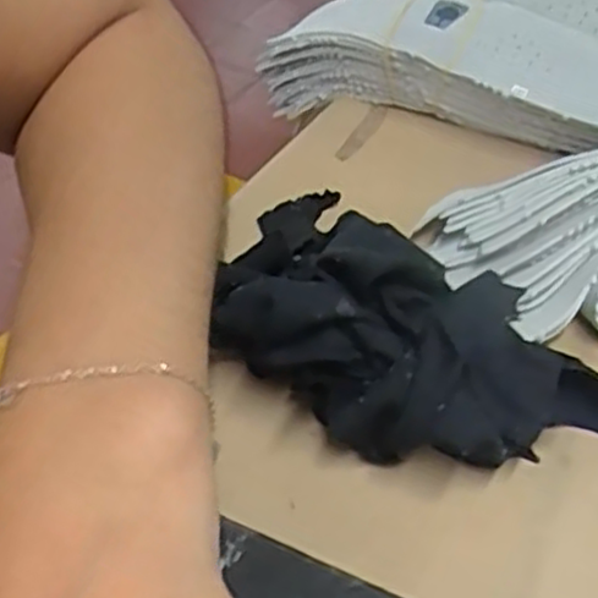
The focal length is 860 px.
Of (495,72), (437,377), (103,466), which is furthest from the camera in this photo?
(495,72)

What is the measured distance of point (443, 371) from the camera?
26.6cm

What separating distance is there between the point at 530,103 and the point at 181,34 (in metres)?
0.17

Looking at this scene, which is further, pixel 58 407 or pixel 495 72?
pixel 495 72

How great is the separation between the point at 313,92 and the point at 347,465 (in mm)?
247

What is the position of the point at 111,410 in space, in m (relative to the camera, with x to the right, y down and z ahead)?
(-0.040, 0.024, 0.189)

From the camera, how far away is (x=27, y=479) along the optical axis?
0.589 feet

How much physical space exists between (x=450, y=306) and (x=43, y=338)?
132 mm

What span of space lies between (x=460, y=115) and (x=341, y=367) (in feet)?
0.67

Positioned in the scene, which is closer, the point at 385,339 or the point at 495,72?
the point at 385,339

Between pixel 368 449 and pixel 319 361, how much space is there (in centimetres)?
3.4

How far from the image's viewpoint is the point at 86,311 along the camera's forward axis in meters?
0.21

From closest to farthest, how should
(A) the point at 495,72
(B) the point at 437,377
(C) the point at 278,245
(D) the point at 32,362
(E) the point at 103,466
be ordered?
(E) the point at 103,466, (D) the point at 32,362, (B) the point at 437,377, (C) the point at 278,245, (A) the point at 495,72

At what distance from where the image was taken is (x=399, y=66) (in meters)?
0.42

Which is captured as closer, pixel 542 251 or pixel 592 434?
pixel 592 434

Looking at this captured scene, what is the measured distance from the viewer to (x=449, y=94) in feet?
1.37

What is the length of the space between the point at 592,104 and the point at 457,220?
0.323ft

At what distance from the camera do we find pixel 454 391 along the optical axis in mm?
265

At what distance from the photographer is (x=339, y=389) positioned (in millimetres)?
271

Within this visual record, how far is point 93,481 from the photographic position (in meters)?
0.18

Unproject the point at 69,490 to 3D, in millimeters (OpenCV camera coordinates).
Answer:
(-46, 38, 176)

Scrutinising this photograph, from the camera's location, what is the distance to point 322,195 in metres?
0.38

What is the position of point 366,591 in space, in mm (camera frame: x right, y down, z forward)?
(18, 77, 227)
